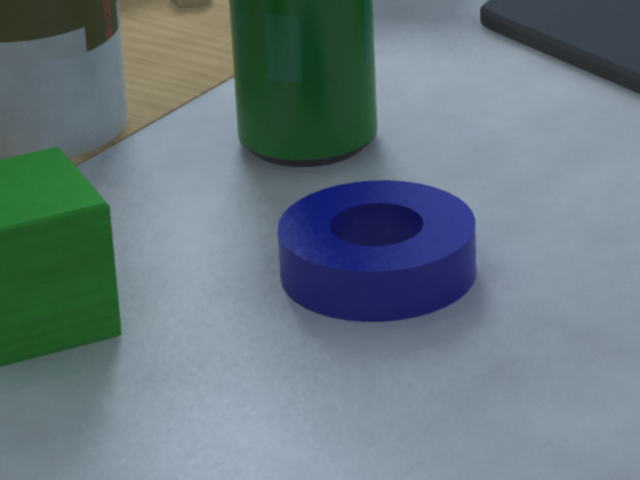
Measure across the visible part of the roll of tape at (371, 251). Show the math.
Actual size ≈ 6.6 cm
Endpoints: (279, 251), (475, 251)
Size in the image = 475 - 279 = 196 px
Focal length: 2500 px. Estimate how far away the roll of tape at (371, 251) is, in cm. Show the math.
Distance from the camera = focal length · actual size / size in the image = 2500 · 6.6 / 196 = 84.2 cm
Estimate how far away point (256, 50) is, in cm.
91.1
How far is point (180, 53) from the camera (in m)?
1.029
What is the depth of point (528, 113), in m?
0.964
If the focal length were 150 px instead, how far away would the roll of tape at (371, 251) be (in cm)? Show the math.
Distance from the camera = focal length · actual size / size in the image = 150 · 6.6 / 196 = 5.1 cm
